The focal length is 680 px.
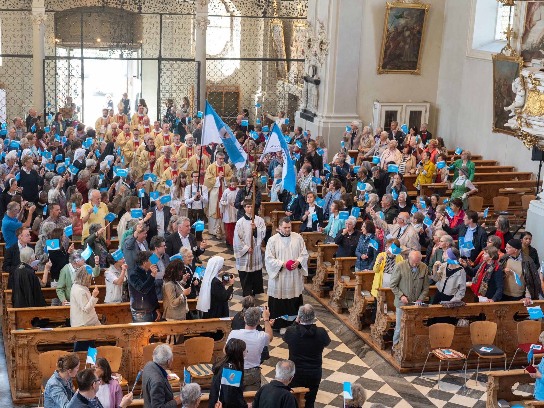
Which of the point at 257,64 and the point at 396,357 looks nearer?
the point at 396,357

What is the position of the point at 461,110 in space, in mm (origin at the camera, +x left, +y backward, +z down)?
(-5068, -18292, -2505)

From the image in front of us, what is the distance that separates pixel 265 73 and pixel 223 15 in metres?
3.96

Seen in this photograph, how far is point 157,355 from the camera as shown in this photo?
588 cm

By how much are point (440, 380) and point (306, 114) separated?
12214 millimetres

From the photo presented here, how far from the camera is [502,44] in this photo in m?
16.8

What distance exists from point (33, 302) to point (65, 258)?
0.71 metres

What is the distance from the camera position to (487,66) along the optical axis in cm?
1693

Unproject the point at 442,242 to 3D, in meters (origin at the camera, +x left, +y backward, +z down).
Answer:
(-2.20, -8.84, 0.50)

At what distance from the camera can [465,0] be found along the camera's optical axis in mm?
17714

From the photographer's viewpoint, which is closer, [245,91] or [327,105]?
[327,105]

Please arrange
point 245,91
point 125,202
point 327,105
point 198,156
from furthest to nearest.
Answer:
point 245,91, point 327,105, point 198,156, point 125,202

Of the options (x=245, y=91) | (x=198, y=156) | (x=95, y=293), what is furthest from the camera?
(x=245, y=91)

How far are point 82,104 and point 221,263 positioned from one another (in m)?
14.1

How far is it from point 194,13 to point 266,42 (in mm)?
2760

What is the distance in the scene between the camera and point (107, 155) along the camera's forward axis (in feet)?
45.0

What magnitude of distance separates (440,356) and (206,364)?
9.05ft

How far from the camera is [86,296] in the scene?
24.4 ft

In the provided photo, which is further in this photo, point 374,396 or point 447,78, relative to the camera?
point 447,78

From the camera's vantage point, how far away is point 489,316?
28.6 ft

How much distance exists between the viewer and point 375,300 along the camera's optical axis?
30.8ft

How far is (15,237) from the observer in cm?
985

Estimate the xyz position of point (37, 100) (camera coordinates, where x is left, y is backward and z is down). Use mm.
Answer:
(6561, -19183, -2908)
